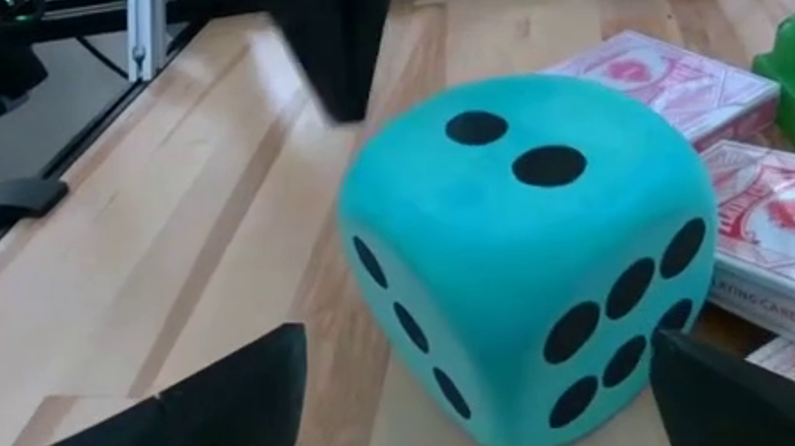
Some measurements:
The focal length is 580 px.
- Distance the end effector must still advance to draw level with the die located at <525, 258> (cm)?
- About 2 centimetres.
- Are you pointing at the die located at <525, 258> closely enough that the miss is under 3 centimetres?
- Yes
